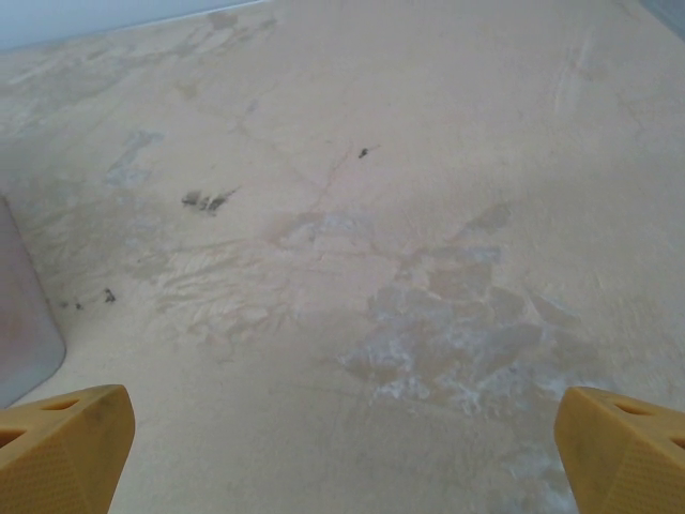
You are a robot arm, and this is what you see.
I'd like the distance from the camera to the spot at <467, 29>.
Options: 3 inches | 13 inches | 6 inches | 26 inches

13 inches

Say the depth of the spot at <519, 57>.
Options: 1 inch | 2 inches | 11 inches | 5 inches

11 inches

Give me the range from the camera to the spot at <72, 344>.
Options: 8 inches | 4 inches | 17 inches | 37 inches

8 inches

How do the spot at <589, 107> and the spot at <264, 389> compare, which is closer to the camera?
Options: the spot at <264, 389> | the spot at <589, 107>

the spot at <264, 389>

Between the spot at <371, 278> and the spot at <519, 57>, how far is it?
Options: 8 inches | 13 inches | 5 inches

8 inches

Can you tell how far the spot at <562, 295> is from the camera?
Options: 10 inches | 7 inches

7 inches

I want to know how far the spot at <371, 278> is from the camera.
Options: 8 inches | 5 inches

8 inches

